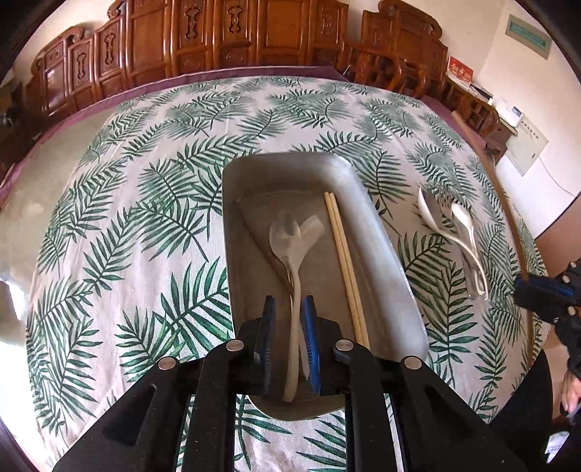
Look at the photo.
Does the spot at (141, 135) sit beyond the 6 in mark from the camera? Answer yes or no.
yes

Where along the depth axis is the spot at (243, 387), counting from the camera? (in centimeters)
Approximately 6.5 cm.

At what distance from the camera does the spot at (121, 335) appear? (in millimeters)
It's about 145 mm away.

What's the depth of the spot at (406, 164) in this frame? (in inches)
12.3 in from the camera.

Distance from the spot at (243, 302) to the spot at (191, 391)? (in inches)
Just about 4.5 in.

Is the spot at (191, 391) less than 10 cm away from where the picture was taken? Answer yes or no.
yes

